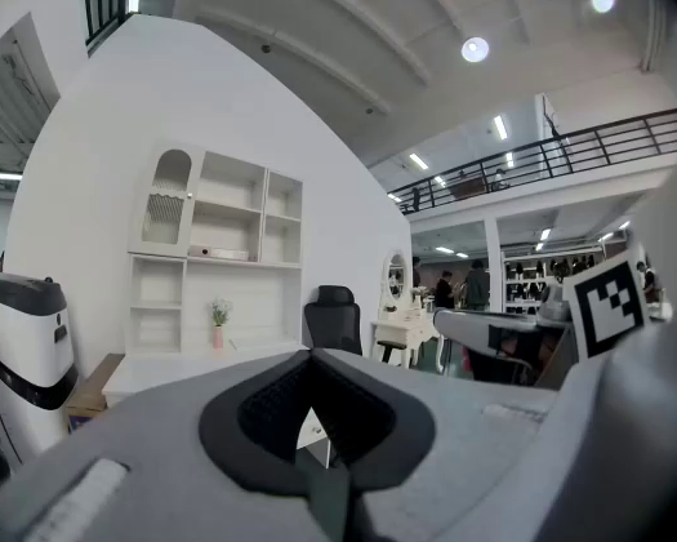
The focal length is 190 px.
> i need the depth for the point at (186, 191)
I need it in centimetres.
78.8 centimetres
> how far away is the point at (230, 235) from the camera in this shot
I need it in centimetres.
118.6 centimetres
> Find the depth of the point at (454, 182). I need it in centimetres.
438.4 centimetres
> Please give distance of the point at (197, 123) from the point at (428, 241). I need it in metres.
6.104 metres
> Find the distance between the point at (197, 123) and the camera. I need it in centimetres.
97.5 centimetres
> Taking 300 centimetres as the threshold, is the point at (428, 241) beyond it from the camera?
Yes
